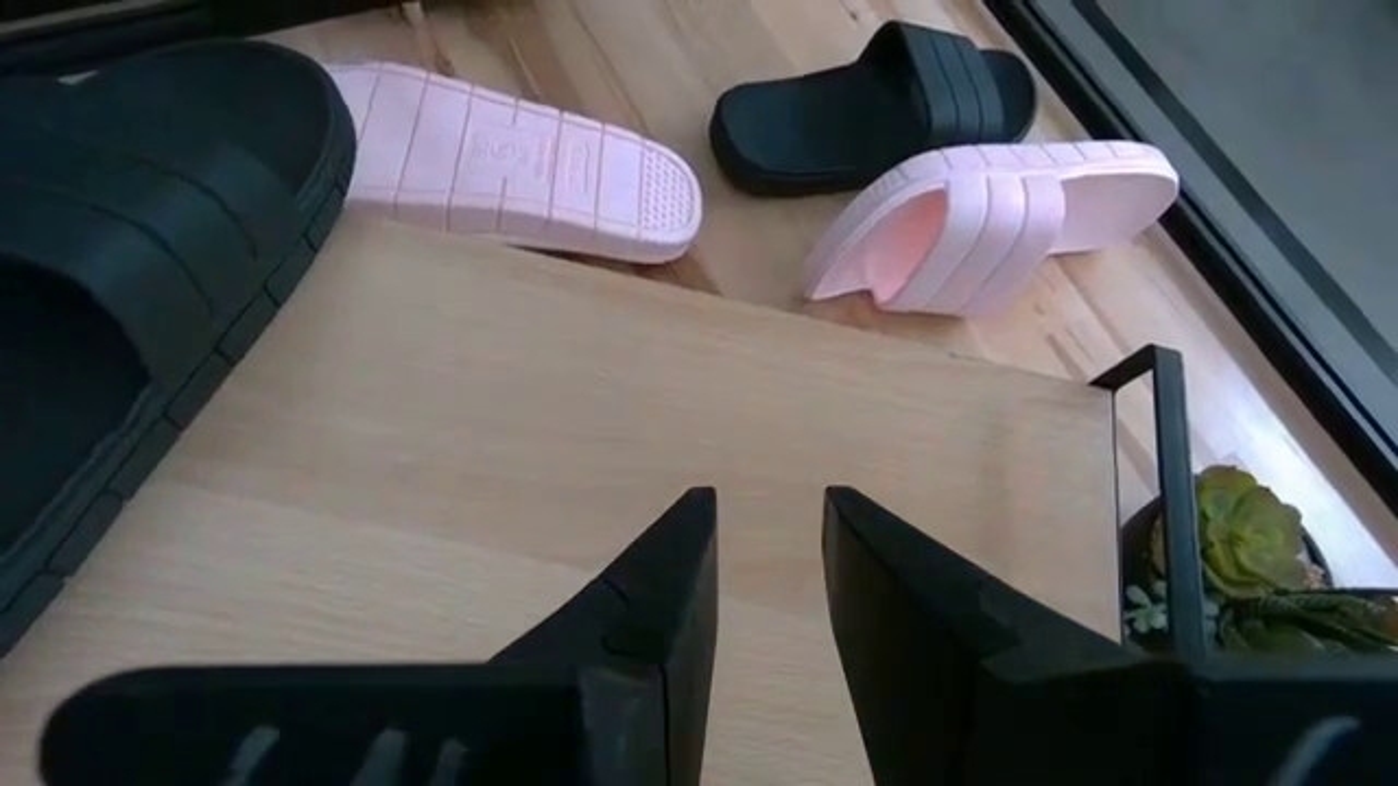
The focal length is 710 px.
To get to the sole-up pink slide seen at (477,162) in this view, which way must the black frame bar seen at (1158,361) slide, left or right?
Left.
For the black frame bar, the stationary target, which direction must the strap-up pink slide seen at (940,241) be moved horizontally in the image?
Right.
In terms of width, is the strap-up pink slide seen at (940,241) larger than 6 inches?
Nope.
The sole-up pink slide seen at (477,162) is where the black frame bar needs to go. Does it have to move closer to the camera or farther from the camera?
Farther.
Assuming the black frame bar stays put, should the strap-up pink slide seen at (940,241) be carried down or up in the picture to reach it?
Down.
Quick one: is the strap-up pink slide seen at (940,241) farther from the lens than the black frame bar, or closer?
Farther.
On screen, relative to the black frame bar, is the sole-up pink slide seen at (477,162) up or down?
Up.
